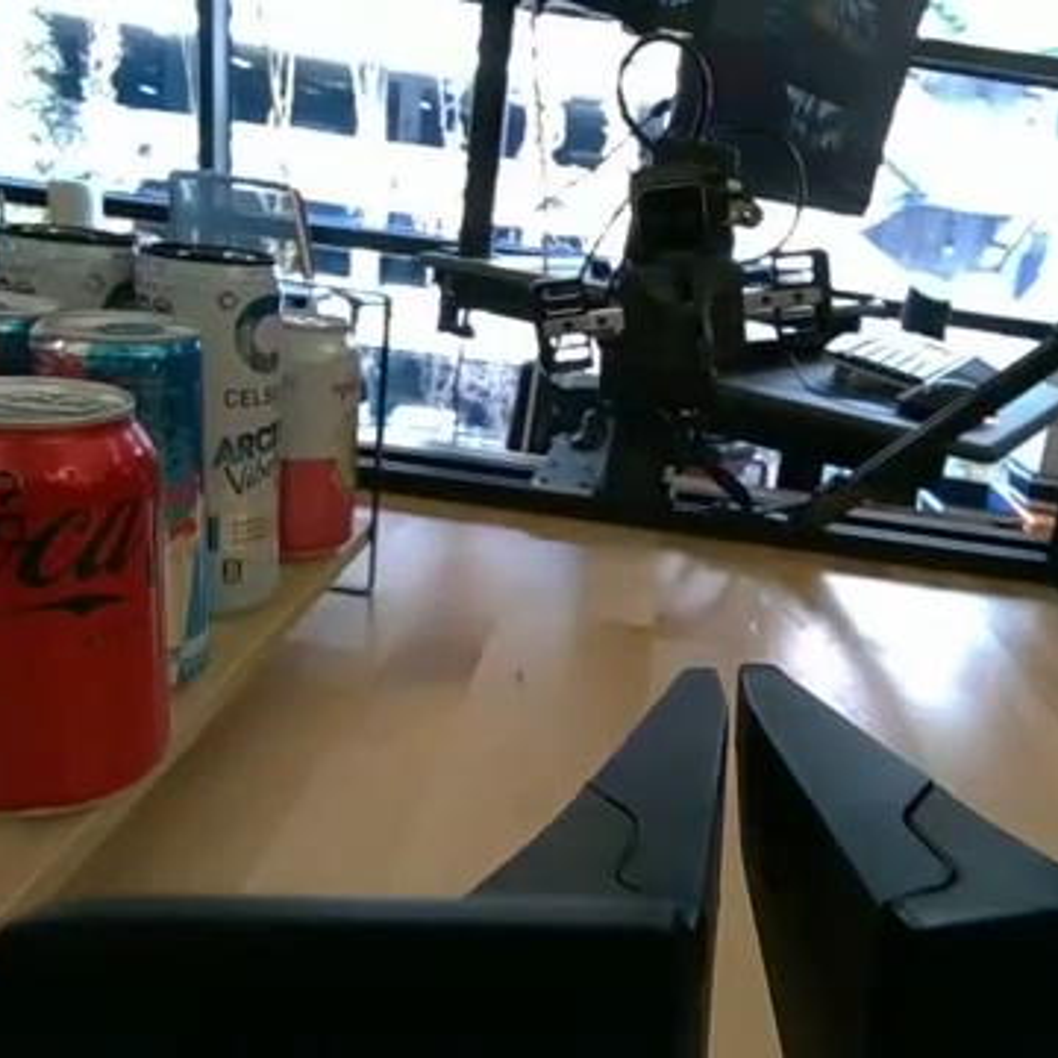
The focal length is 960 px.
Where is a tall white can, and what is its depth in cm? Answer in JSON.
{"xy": [207, 283], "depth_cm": 37.9}
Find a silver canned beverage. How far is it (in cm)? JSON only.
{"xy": [66, 263], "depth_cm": 37.6}
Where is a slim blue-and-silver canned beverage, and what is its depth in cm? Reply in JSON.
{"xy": [136, 351], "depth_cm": 32.0}
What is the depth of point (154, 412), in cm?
32.7
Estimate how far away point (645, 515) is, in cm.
76.4
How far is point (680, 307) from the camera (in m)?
0.57
